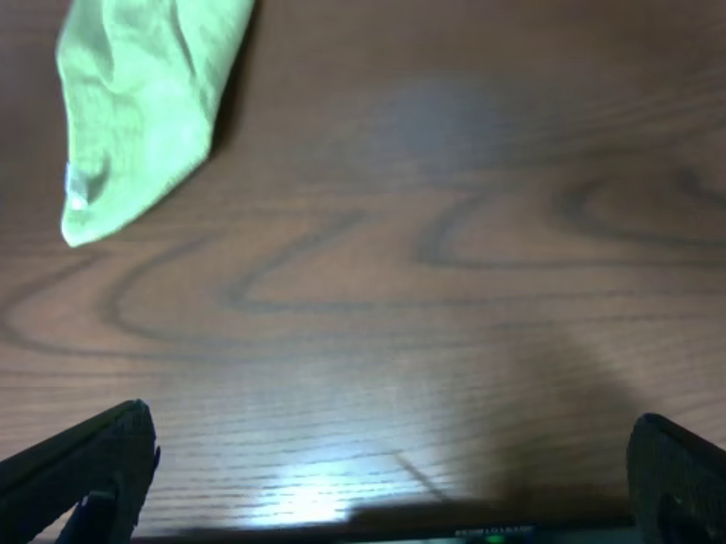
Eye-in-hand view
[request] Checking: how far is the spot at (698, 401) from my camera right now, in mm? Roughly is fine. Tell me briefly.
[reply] Its depth is about 283 mm.
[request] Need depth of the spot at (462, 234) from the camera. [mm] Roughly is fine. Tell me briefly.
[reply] Its depth is about 323 mm.
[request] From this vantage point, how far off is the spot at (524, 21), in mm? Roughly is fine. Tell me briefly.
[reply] 332 mm or so.
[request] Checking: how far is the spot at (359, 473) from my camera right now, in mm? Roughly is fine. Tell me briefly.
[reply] Looks like 318 mm.
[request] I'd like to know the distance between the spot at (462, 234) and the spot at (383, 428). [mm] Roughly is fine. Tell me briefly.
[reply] ~137 mm
